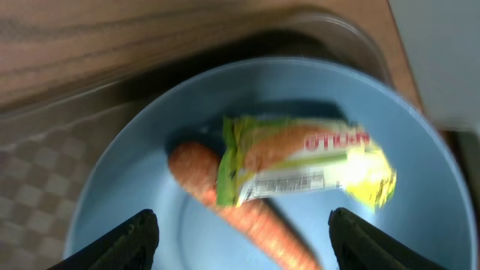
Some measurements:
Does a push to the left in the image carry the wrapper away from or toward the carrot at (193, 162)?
Toward
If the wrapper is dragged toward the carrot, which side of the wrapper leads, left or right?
Left
